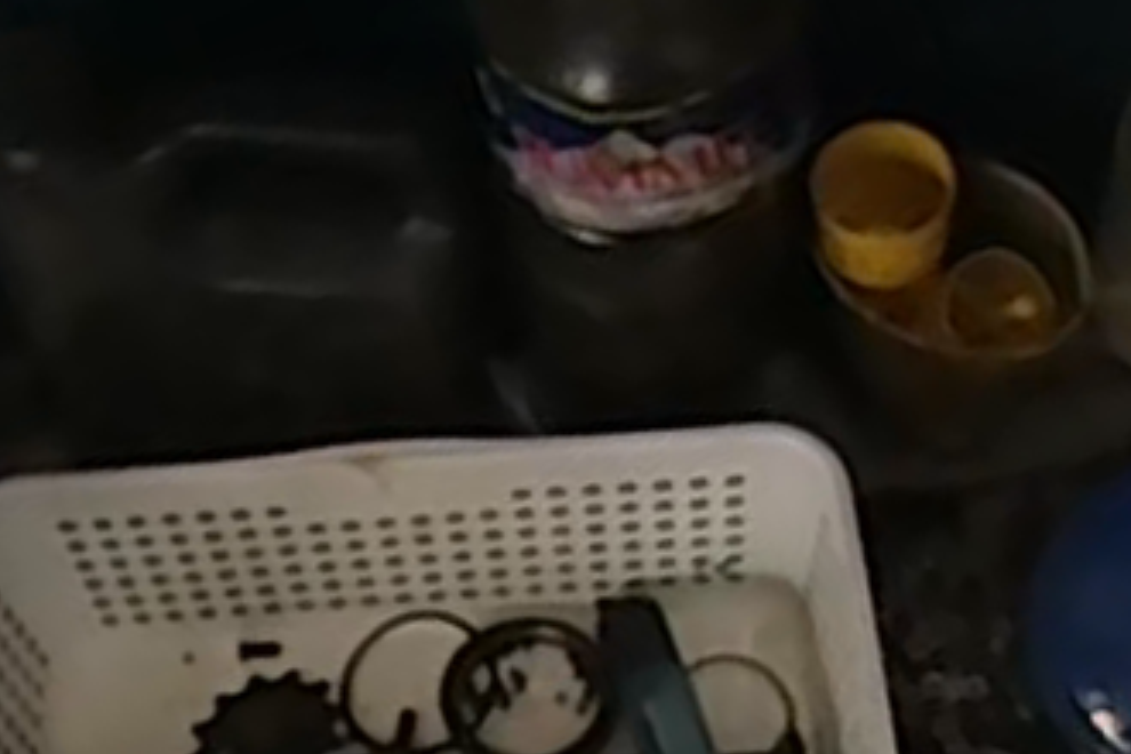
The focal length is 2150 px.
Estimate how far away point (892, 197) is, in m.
0.592
